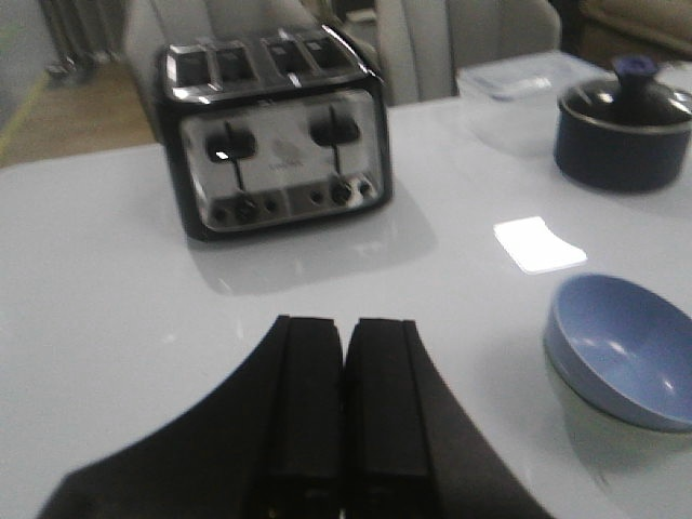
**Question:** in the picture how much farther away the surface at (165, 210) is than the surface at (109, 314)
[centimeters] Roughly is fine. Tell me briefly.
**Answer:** by 16 cm

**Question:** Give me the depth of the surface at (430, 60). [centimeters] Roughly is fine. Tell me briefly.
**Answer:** Depth: 138 cm.

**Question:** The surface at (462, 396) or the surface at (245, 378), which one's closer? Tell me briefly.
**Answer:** Should be the surface at (245, 378).

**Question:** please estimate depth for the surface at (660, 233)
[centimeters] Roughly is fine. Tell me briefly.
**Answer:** 62 cm.

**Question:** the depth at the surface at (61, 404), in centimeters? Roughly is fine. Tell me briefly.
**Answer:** Estimated at 46 cm.

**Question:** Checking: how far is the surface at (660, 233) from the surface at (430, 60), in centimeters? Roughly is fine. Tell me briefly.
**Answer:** roughly 90 cm

